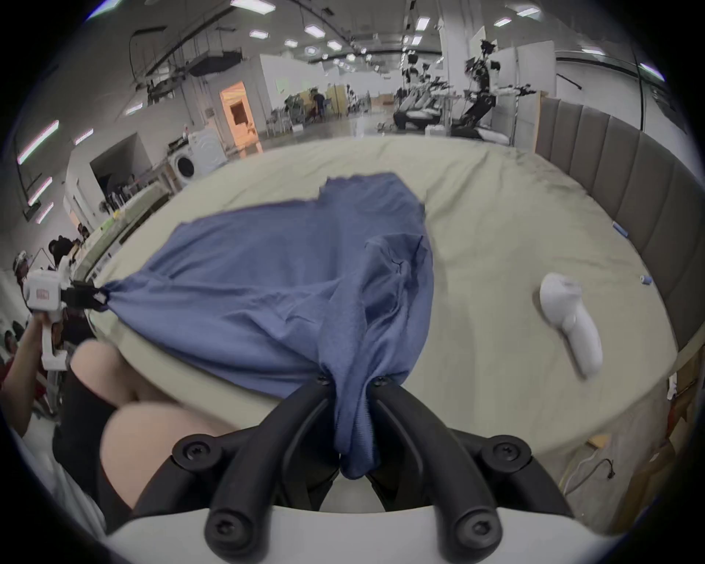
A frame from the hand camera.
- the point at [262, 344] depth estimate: 16.0 cm
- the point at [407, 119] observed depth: 291.3 cm
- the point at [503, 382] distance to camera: 14.5 cm
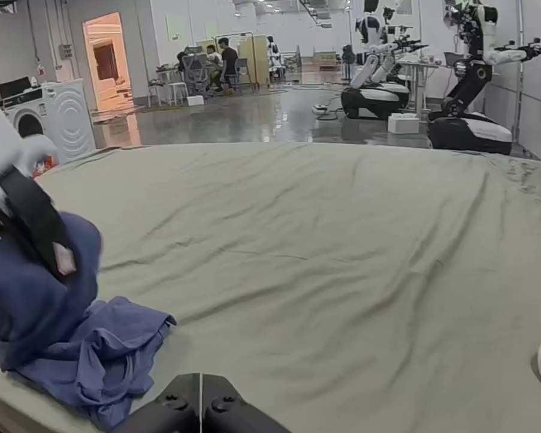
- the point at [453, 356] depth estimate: 35.2 cm
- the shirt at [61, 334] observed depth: 32.4 cm
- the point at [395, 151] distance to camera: 114.3 cm
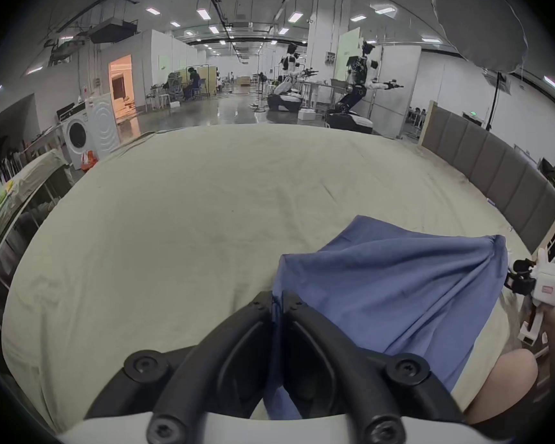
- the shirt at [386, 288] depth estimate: 17.8 cm
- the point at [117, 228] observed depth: 27.3 cm
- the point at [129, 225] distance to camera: 28.2 cm
